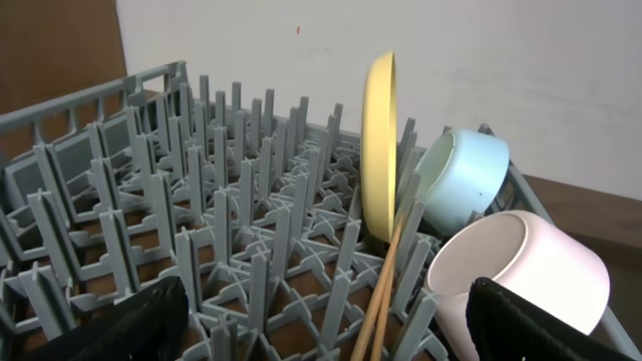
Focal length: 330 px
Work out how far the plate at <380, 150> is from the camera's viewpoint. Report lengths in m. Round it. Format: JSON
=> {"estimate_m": 0.24}
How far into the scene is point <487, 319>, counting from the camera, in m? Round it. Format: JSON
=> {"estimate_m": 0.09}
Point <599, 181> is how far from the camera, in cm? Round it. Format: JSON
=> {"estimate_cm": 57}
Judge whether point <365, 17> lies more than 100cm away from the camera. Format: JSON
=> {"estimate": false}
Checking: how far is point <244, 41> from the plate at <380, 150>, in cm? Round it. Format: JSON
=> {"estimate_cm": 44}
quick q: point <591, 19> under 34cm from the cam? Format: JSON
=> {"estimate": false}
